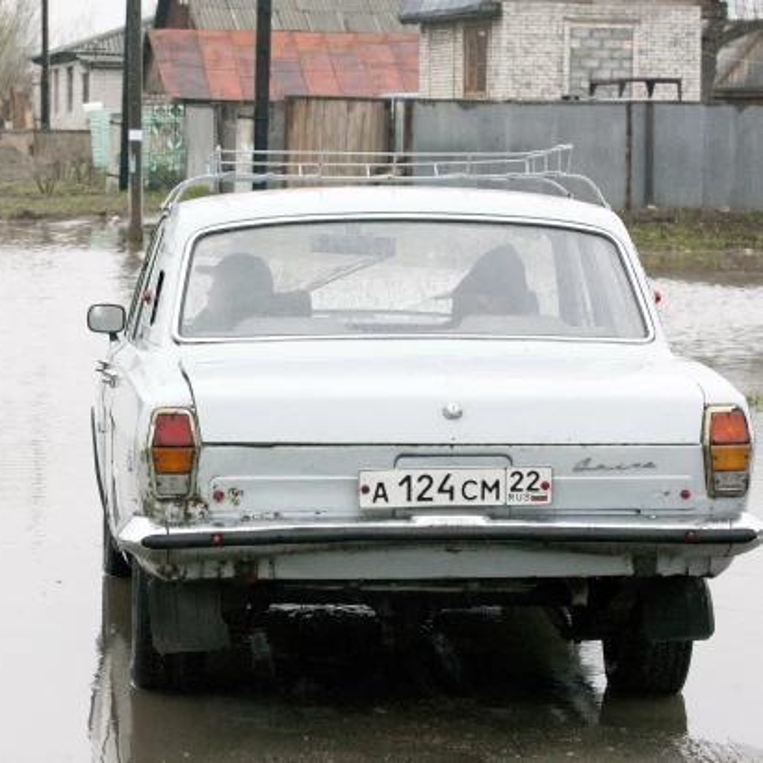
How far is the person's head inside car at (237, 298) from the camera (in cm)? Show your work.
Edge pixels: (262, 259), (194, 332)
True span ≈ 30.8 cm
Span in the image = √((262 - 194)² + (332 - 259)²) = 100 px
Focal length ≈ 2030 px
Distance from the camera = focal length × true span / span in the image = 2030 × 30.8 / 100 = 625.2 cm
